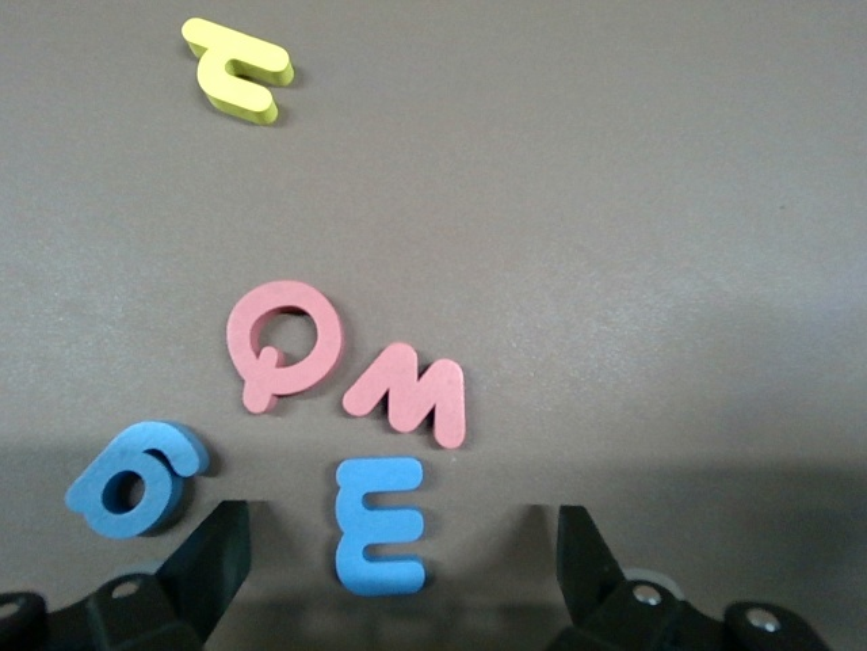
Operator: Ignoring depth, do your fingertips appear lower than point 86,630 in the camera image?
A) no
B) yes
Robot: A)
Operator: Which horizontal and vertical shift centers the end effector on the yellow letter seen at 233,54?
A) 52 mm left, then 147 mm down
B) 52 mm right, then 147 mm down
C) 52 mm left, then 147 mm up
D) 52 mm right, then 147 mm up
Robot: C)
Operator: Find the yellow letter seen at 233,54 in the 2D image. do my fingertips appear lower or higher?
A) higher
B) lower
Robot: B)
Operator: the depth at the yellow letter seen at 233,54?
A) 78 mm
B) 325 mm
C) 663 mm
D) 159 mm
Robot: D)
